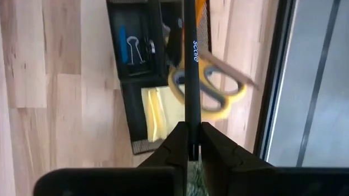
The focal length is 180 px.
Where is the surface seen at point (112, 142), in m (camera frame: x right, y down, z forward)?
(-0.099, 0.071, 0.289)

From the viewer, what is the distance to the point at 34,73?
0.24 m

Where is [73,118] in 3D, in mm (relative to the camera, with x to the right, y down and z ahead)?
(-147, 29, 266)

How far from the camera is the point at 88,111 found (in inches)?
10.60

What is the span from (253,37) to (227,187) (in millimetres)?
313

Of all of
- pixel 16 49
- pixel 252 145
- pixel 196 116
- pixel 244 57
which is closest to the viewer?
pixel 196 116

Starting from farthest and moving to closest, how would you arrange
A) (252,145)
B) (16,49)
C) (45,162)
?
(252,145)
(45,162)
(16,49)

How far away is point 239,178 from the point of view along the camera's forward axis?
5.1cm

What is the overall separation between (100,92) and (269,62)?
300 millimetres

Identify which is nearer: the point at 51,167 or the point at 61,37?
the point at 61,37

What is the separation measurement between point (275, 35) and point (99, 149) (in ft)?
1.19

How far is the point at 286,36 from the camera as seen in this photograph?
0.32 metres

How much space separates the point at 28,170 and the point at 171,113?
225 millimetres

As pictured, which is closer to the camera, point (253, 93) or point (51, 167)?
point (51, 167)

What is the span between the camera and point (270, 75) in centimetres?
33.8

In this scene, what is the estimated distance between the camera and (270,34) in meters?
0.32

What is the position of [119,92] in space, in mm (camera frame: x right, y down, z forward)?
(-83, -8, 275)

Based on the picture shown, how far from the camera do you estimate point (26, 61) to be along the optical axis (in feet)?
0.77

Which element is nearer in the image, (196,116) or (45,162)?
(196,116)

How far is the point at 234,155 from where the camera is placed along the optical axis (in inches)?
2.57

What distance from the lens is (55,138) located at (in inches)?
10.44

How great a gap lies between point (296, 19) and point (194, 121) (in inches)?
14.09

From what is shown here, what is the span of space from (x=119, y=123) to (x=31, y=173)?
0.475 ft
